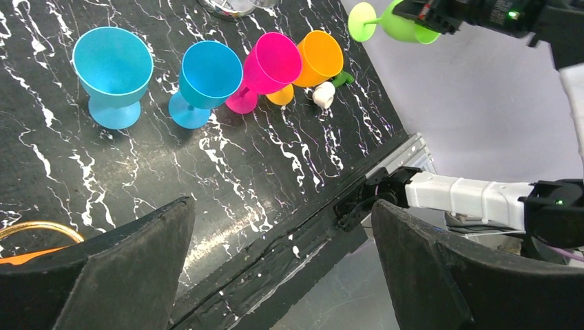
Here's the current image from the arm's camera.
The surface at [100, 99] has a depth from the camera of 0.357 metres.
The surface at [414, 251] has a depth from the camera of 0.099 metres.
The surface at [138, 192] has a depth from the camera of 0.482 metres.
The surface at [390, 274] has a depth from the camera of 0.122 metres.
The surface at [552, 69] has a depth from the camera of 0.571 metres.
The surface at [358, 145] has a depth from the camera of 0.741 metres.
